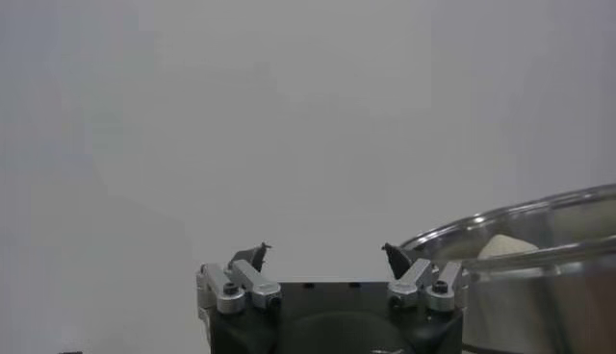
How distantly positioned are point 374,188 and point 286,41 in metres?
0.354

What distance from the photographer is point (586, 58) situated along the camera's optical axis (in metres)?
0.794

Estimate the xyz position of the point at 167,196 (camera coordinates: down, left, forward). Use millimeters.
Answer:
(27, 266, 601)

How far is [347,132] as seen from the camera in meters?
0.662

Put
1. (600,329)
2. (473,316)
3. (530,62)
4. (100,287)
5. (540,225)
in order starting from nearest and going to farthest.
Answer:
(600,329)
(473,316)
(540,225)
(100,287)
(530,62)

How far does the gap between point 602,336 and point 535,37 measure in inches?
32.58

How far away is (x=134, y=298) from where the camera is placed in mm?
581

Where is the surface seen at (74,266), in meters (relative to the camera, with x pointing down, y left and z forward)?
(0.154, 0.425, 0.572)

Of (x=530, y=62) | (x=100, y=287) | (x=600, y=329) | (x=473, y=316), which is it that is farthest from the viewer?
(x=530, y=62)

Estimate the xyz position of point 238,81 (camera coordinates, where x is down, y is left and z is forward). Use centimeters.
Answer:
(-20.1, 13.9, 63.2)

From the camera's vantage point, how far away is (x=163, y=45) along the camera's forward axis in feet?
2.016

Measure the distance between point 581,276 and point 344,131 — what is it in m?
0.502

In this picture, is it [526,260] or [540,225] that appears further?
[540,225]

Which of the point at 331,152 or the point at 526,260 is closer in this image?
the point at 526,260

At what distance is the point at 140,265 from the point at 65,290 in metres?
0.133

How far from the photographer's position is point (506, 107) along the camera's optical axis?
29.04 inches

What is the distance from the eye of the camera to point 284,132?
641mm

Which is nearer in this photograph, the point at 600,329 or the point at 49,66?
the point at 600,329

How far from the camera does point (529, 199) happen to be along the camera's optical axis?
0.721 metres

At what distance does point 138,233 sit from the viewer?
1.935 feet

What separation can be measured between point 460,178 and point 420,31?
34.0 cm

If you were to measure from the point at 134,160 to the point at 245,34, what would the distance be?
33.1cm

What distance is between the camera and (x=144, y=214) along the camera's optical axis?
23.36 inches
